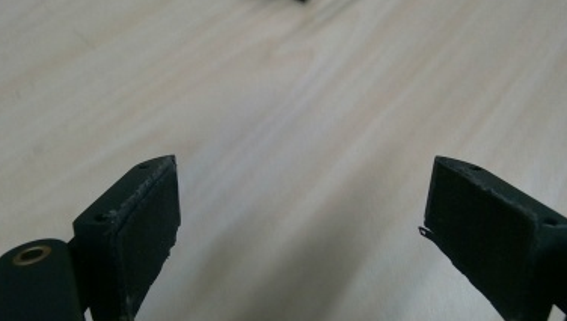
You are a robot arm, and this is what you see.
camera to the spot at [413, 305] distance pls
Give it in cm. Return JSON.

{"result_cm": 12.5}

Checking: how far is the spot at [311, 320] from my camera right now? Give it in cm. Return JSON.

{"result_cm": 12.0}

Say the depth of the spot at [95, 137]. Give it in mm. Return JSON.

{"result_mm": 143}

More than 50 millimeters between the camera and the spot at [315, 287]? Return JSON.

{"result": true}

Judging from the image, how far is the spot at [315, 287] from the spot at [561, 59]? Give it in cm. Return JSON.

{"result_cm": 18.5}

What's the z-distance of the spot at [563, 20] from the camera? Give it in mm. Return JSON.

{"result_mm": 197}

